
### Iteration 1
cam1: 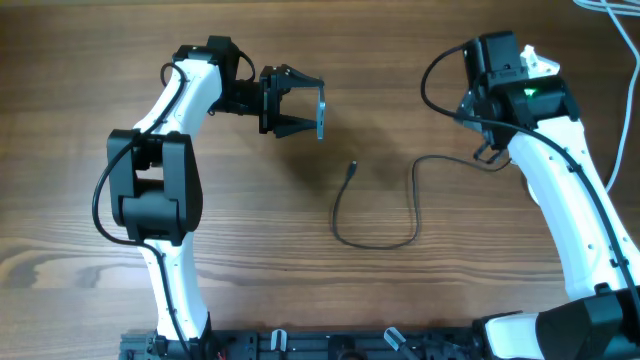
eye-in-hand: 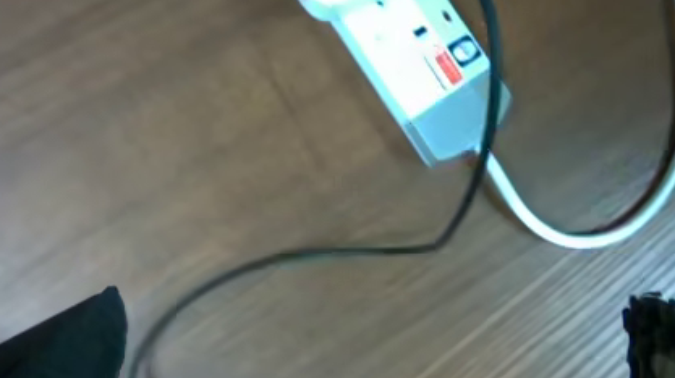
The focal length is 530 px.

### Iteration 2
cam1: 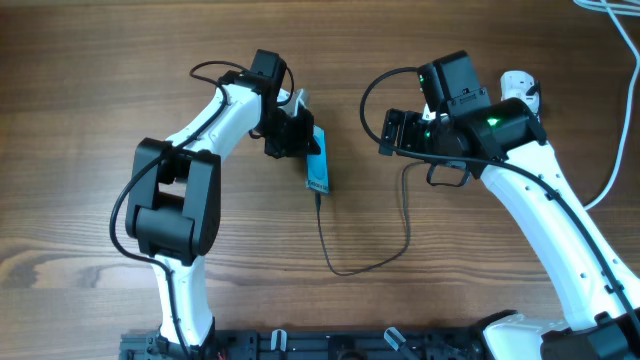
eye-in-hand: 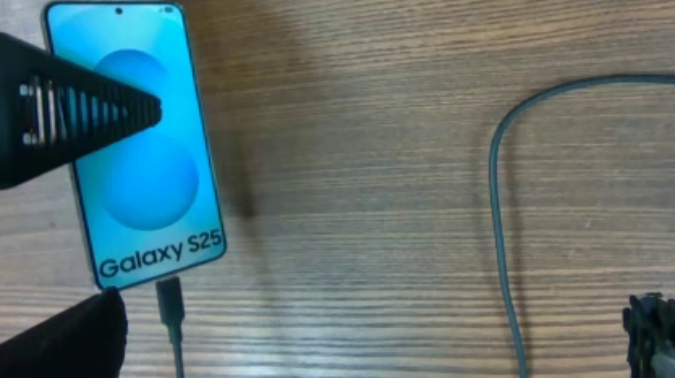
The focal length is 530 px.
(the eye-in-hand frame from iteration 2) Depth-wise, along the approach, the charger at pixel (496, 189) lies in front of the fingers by 16.9 centimeters.
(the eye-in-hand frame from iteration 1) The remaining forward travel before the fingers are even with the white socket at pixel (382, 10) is 23.0 centimeters.
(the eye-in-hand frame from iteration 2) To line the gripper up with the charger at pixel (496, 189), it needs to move 6.1 centimeters right.
